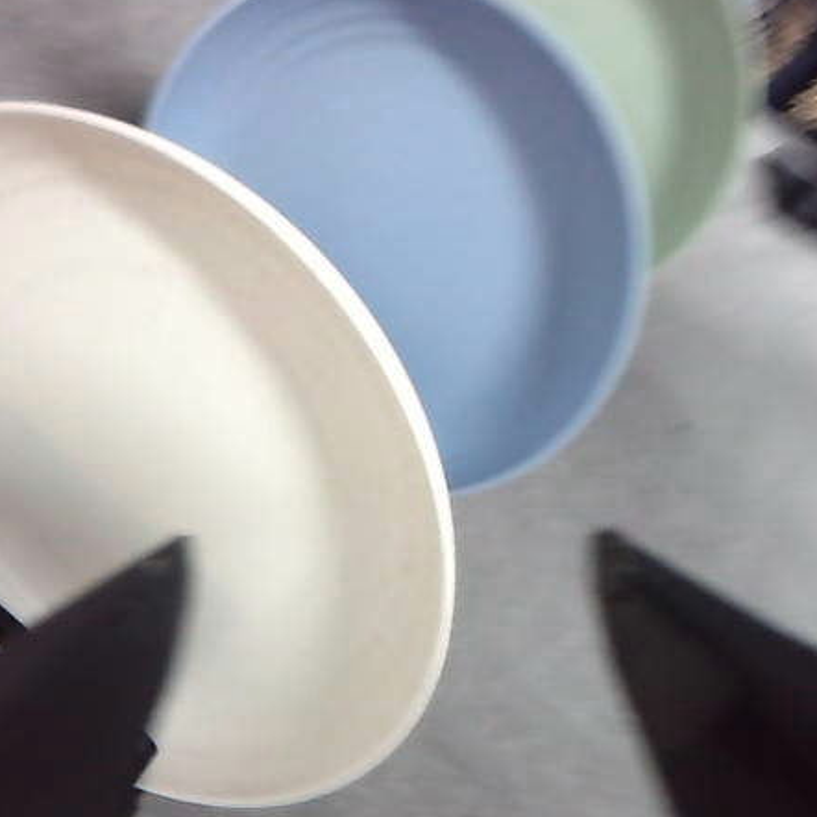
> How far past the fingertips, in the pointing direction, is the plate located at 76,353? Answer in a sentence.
It's 12.2cm.
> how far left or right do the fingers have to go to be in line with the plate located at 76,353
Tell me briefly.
9.1cm left to line up with the plate located at 76,353.
